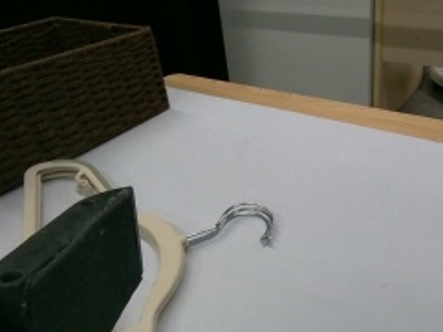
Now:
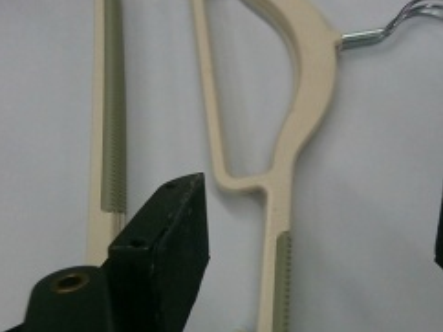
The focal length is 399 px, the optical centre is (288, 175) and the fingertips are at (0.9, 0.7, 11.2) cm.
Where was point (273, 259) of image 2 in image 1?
out of view
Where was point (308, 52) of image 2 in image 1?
[164, 249]
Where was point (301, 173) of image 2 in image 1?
[163, 323]
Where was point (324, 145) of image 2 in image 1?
[180, 303]
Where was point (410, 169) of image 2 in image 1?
[239, 306]
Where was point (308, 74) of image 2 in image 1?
[164, 261]
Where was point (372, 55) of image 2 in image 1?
[208, 244]
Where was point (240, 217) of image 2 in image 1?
out of view
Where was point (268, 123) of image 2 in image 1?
[139, 296]
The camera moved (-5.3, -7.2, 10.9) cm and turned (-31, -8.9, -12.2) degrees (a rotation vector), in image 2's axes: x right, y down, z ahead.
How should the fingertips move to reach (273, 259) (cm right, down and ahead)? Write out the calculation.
Same point in image 1: out of view, so can't triangulate
Estimated depth ≈ 17.0 cm
Right of the camera = (x − centre x) × depth / focal length = (273 − 288) × 17.0 / 399 = -0.6 cm
Down from the camera = (y − centre y) × depth / focal length = (259 − 175) × 17.0 / 399 = 3.6 cm
From the fingertips = (right, down, depth) − fingertips = (-0.6, 3.6, 17.0) − (0.9, 0.7, 11.2) = (-1.5, 2.9, 5.8) cm
Is that point where the fingertips would close? no
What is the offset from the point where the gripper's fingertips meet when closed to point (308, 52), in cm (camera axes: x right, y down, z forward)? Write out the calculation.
Same point in image 1: (164, 249)
Lens distortion: small
Corrected for the turn = (164, 249) rotated by (31, 8.9, 12.2) degrees = (235, 5)
Disparity in x = 235 − 308 = -73 px
Pixels from centre = 235 − 288 = -53 px
Depth = (focal length × move right − pixels from centre × move ahead) / disparity = (399 × (-5.3) − (-53) × 10.9) / (-73) = (-2114.7 − (-577.7)) / (-73) = -1537 / (-73) = 21.1 cm
Right of the camera = (x − centre x) × depth / focal length = (308 − 288) × 21.1 / 399 = 1.1 cm
Down from the camera = (y − centre y) × depth / focal length = (52 − 175) × 21.1 / 399 = -6.5 cm
From the fingertips = (right, down, depth) − fingertips = (1.1, -6.5, 21.1) − (0.9, 0.7, 11.2) = (0.2, -7.2, 9.9) cm
Is that point where the fingertips would close? no
